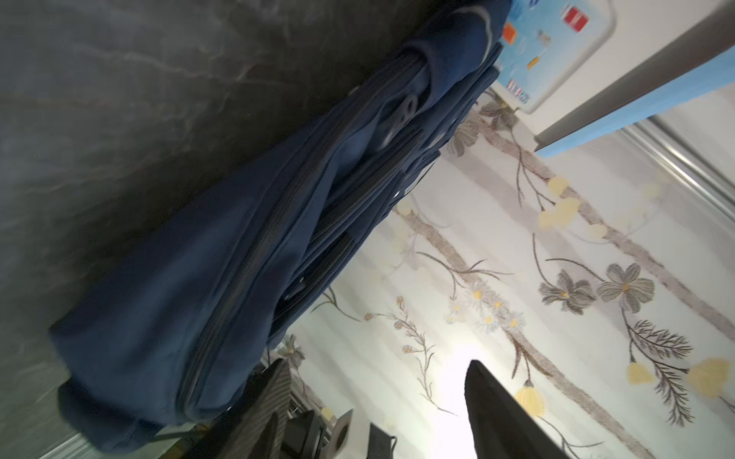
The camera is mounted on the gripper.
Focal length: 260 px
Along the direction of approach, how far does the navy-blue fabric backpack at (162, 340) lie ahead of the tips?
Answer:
0.4 in
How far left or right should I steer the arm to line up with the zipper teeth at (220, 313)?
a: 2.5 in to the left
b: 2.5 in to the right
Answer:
a
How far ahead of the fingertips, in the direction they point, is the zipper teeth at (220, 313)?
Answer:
0.7 in
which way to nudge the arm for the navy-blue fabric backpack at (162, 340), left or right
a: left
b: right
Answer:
a
